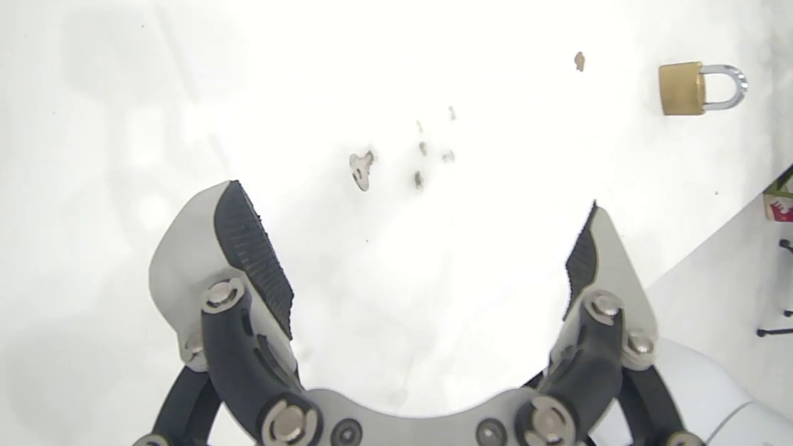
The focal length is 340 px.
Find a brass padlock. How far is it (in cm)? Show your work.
Position in the image: (680, 79)
Edges: (703, 65), (703, 113)
Span in the image = 113 - 65 = 48 px
Actual span: about 4.0 cm
Distance from the camera = focal length * actual span / span in the image = 340 * 4.0 / 48 = 28.3 cm
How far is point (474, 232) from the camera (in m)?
0.237
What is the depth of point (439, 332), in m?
0.241
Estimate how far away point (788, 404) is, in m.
3.003
